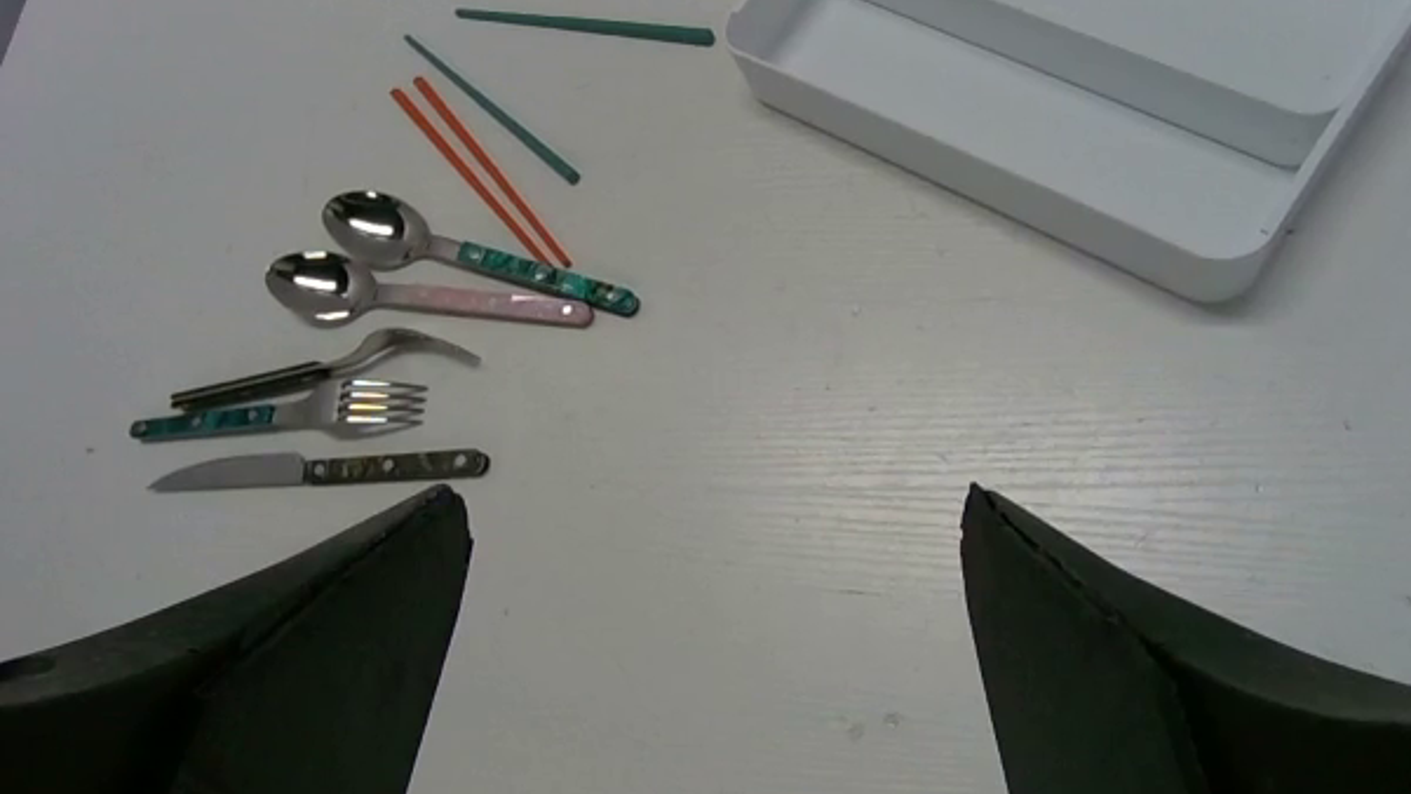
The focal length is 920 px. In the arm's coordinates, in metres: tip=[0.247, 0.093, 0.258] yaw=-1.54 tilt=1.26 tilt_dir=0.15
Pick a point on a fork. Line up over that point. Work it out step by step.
Fork: pixel (355, 405)
Spot straight below the gripper: (943, 651)
Gap right in the image ≈ -0.311 m
Gap up in the image ≈ 0.138 m
Image right, in the arm's axes = (cos(yaw), sin(yaw)) = (cos(-1.54), sin(-1.54)) = (0.031, -1.000)
Image up, in the arm's axes = (-sin(yaw), cos(yaw)) = (1.000, 0.031)
Move = gap right * image right + gap up * image up = -0.311 * (0.031, -1.000) + 0.138 * (1.000, 0.031) = (0.128, 0.315) m
Target = tip + move = (0.247, 0.093) + (0.128, 0.315) = (0.375, 0.408) m
Distance to move = sqrt(0.128^2 + 0.315^2) = 0.340 m
Already lined up (within 0.02 m)? 0.340 >= 0.02, so no
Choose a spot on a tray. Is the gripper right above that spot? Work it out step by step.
Tray: pixel (1010, 182)
Spot straight below the gripper: (943, 651)
Gap right in the image ≈ 0.046 m
Gap up in the image ≈ 0.182 m
Image right, in the arm's axes = (cos(yaw), sin(yaw)) = (cos(-1.54), sin(-1.54)) = (0.031, -1.000)
Image up, in the arm's axes = (-sin(yaw), cos(yaw)) = (1.000, 0.031)
Move = gap right * image right + gap up * image up = 0.046 * (0.031, -1.000) + 0.182 * (1.000, 0.031) = (0.183, -0.040) m
Target = tip + move = (0.247, 0.093) + (0.183, -0.040) = (0.430, 0.053) m
Distance to move = sqrt(0.183^2 + (-0.040)^2) = 0.187 m
Lined up (within 0.02 m)? 0.187 >= 0.02, so no
